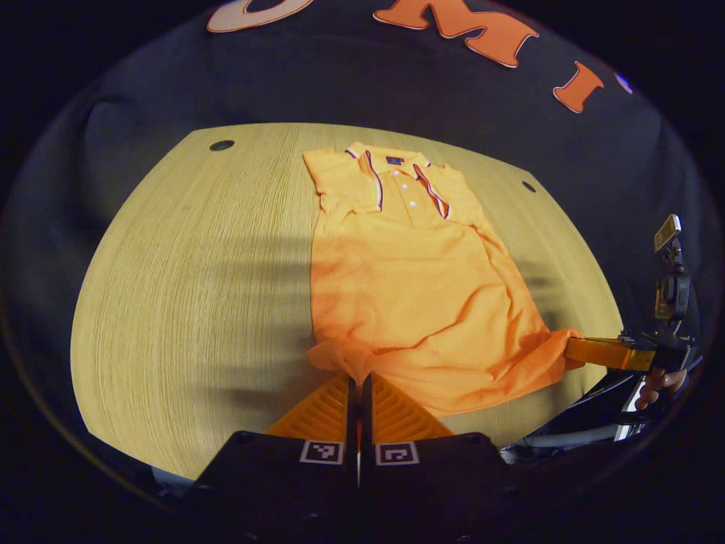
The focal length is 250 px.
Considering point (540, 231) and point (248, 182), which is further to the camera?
point (540, 231)

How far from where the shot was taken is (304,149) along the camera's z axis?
43.2 cm

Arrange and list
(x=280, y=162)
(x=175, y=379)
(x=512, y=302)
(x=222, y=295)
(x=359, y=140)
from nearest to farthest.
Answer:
(x=175, y=379), (x=222, y=295), (x=512, y=302), (x=280, y=162), (x=359, y=140)

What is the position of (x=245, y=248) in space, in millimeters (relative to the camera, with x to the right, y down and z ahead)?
(-142, -32, 266)

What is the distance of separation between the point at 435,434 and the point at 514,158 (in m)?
0.826

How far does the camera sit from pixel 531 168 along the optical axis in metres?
0.563

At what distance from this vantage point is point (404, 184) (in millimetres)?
405

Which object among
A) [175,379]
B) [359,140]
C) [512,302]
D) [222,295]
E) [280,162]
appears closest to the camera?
[175,379]

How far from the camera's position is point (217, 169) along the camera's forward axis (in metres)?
0.352

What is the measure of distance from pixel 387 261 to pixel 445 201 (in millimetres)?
195

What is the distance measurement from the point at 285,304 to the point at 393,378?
0.441 feet

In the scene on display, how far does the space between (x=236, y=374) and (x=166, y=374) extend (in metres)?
0.082

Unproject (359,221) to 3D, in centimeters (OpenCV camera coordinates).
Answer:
(-0.3, -7.8, 32.5)

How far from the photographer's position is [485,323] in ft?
0.867

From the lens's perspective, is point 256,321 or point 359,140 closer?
point 256,321

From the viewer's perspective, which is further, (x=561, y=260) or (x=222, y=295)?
(x=561, y=260)

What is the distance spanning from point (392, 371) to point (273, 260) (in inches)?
7.34

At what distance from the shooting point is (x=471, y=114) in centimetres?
50.3

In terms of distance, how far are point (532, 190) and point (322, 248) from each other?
73.9 centimetres

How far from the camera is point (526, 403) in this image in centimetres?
20.5

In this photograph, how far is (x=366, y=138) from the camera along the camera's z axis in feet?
1.690

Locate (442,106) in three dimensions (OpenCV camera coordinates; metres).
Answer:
(0.223, -0.516, 0.488)

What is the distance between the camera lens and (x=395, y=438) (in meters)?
0.076
